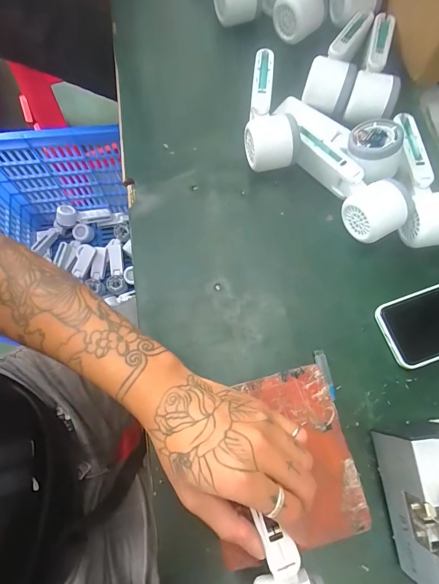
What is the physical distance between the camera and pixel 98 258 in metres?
1.124

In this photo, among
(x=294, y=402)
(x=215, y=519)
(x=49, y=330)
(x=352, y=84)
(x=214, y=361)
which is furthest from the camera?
(x=352, y=84)

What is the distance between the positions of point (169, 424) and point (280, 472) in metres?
0.087

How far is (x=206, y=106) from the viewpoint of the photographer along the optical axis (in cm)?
59.6

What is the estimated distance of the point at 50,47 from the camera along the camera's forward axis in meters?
0.661

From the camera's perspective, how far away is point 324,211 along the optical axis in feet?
1.391

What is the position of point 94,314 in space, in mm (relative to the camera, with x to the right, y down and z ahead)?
(-108, 19, 299)

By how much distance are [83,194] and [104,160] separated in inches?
6.92

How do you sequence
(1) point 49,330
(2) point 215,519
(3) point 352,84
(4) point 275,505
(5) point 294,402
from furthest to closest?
(3) point 352,84 > (5) point 294,402 > (1) point 49,330 > (2) point 215,519 > (4) point 275,505

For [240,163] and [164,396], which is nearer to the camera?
[164,396]

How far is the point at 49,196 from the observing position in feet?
3.504

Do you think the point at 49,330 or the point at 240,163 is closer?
the point at 49,330

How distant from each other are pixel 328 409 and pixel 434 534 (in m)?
0.116

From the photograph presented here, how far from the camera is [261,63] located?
1.451 feet

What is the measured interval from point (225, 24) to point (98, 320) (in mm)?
474

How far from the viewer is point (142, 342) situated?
0.295 meters

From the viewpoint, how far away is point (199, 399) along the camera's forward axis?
270 millimetres

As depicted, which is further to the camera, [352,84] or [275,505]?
[352,84]

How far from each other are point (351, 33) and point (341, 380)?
0.457m

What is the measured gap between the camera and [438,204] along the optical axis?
1.258ft

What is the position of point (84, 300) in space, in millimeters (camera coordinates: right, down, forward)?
(-119, 7, 306)

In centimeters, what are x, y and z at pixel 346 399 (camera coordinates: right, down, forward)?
(13.4, 11.4, 36.5)

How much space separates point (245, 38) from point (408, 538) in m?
0.646
